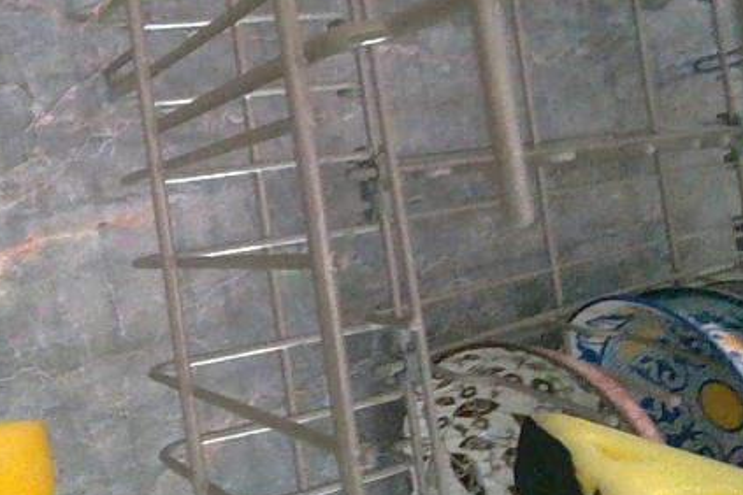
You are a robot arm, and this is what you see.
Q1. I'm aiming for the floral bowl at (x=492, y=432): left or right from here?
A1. Right, I think.

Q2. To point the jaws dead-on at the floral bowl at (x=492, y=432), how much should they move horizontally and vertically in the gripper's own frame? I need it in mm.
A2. Shift 101 mm to the right and 172 mm down.

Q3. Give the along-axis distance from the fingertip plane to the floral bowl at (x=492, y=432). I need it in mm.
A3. 178 mm more.

